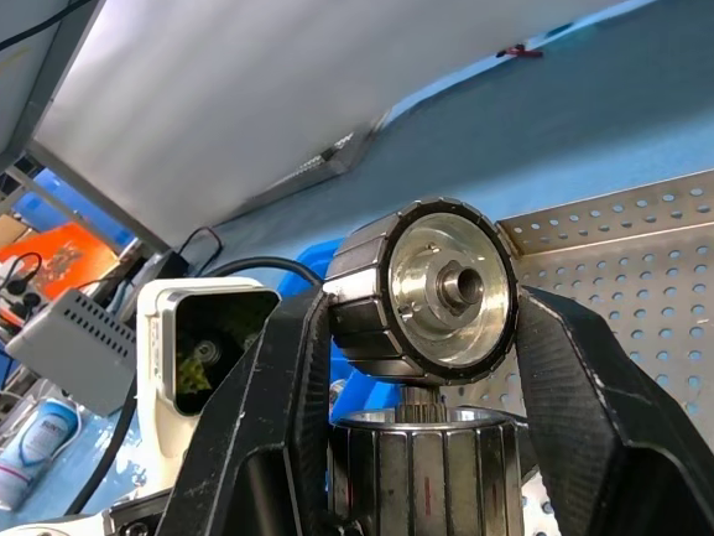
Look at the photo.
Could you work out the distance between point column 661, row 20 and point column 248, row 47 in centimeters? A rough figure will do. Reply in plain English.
The segment joining point column 661, row 20 and point column 248, row 47 has a length of 59 cm.
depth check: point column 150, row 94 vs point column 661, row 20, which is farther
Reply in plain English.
Of point column 150, row 94 and point column 661, row 20, the more remote from the camera is point column 150, row 94.
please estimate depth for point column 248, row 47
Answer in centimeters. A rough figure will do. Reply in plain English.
The distance from the camera to point column 248, row 47 comes out to 79 cm.
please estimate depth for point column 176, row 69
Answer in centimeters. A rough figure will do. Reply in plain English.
In camera coordinates, point column 176, row 69 has a depth of 88 cm.
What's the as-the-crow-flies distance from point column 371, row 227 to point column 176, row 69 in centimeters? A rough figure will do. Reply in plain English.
Taking depth into account, point column 371, row 227 and point column 176, row 69 are 91 cm apart.
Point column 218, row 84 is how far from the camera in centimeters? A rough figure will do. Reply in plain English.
The z-distance from the camera to point column 218, row 84 is 88 cm.
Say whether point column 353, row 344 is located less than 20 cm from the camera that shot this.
yes
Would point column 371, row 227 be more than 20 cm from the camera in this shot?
no
